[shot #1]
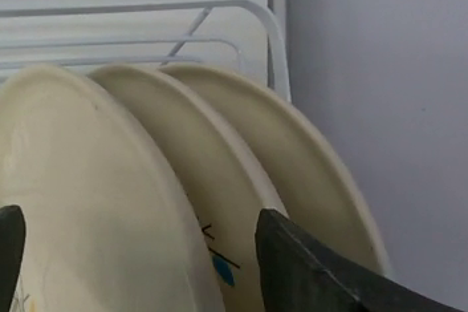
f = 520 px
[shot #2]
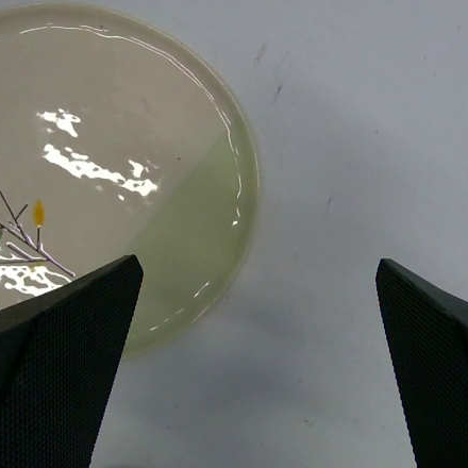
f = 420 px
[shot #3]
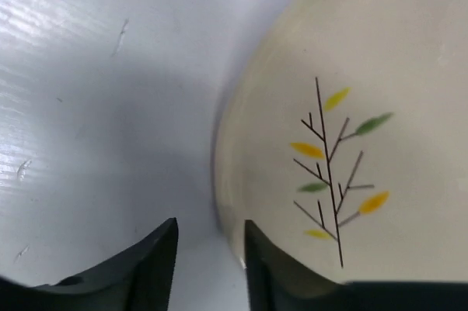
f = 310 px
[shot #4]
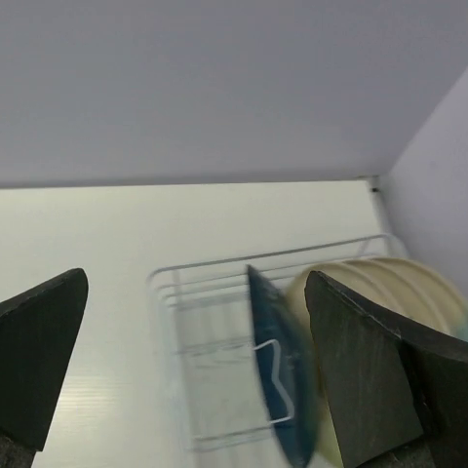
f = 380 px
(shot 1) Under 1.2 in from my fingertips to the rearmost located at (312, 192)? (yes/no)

No.

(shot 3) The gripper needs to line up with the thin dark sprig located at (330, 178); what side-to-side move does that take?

2.6 in to the right.

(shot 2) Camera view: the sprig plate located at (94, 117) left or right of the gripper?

Looks like left.

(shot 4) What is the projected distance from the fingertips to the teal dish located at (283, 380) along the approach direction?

Estimated 2.3 in.

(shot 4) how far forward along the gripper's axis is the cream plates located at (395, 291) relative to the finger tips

4.5 in ahead.

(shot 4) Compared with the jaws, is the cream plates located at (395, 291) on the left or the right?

The cream plates located at (395, 291)? right.

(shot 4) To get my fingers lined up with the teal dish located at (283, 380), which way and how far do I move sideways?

3.3 in to the right.

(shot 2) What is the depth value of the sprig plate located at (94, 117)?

Maybe 10.0 in.

